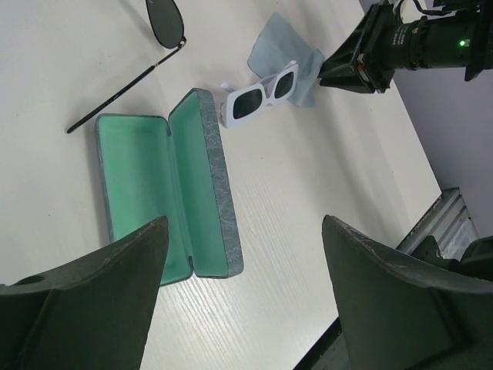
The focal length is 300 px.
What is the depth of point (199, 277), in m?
0.279
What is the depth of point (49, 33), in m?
0.269
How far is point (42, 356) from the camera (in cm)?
6.3
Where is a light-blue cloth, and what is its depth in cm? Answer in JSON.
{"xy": [280, 45], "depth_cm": 44.9}
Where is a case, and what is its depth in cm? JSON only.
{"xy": [163, 167], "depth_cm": 30.1}
